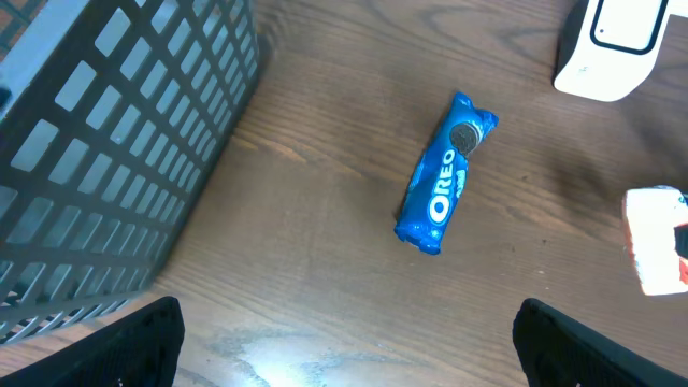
The point at (x=532, y=362) and the point at (x=275, y=97): which is further from the camera?
the point at (x=275, y=97)
The point at (x=192, y=251) and the point at (x=371, y=16): how much farther off is the second one? A rough figure will do.
0.09 meters
what is distance of the point at (x=511, y=74) to the camera
A rough figure will do.
0.46 meters
Not the pixel distance, the real one: how far is the point at (x=275, y=97) from the point at (x=371, y=16)? A rough figure will do.
0.18 meters
How far back from the lens is the point at (x=386, y=162)? A rough figure will do.
0.42 meters
What depth would a depth sensor at the camera report for the point at (x=305, y=269)? A rough figure will do.
0.39 meters
